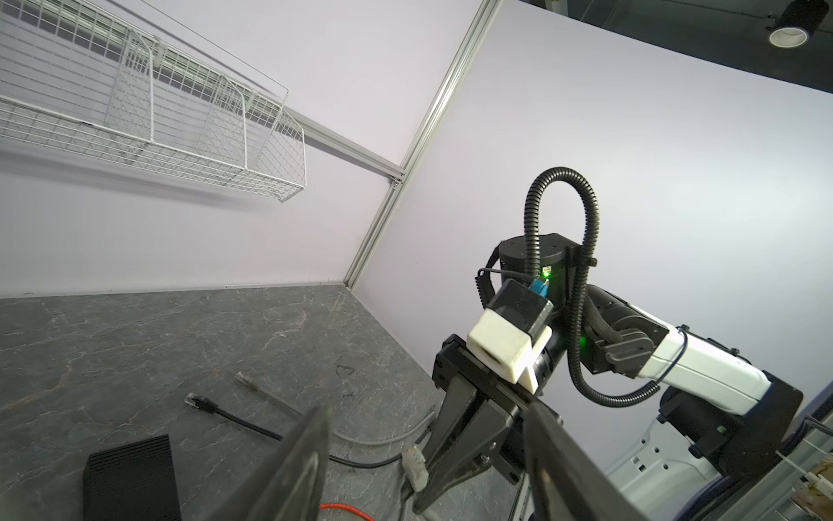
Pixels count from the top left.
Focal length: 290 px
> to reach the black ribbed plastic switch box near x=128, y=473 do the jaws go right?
No.
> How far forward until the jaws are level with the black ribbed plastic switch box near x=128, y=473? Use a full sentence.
The remaining forward travel before the fingers are even with the black ribbed plastic switch box near x=128, y=473 is 12.7cm.
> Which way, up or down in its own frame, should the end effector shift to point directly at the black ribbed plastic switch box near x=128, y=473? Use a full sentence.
In the tool frame, the vertical direction toward the black ribbed plastic switch box near x=128, y=473 is down.
